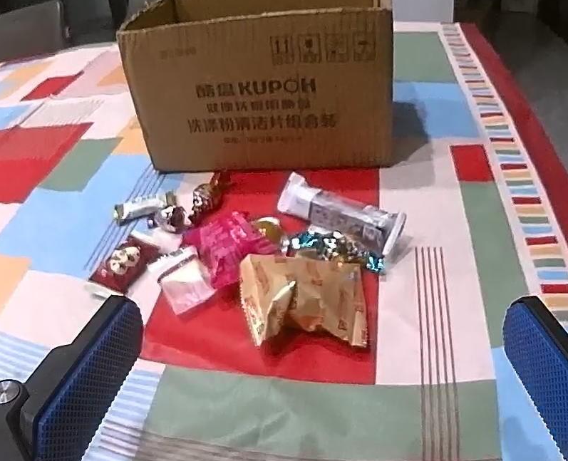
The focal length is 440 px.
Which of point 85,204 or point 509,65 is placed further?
point 509,65

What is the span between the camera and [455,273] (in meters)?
0.29

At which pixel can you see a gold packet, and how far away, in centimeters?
(307, 301), 25.4 centimeters

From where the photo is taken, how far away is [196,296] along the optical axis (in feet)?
0.99

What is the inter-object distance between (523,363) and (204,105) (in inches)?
13.05

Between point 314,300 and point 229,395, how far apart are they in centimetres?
7.8

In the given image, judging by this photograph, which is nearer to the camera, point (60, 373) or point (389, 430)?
point (60, 373)

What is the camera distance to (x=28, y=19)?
2.908ft

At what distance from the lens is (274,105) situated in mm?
356

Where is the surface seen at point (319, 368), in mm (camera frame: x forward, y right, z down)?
(257, 20, 84)

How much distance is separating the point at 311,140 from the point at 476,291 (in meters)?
0.19

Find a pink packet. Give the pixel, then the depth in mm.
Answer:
[232, 247], 303 mm

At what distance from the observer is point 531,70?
6.775ft

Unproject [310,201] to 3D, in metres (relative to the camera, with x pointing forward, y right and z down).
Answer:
(0.337, 0.020, -0.022)

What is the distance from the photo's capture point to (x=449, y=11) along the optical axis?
52.30 inches

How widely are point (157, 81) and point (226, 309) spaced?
0.659ft

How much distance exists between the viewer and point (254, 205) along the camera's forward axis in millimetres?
378

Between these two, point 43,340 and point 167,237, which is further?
point 167,237

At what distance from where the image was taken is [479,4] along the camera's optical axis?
296.7 cm
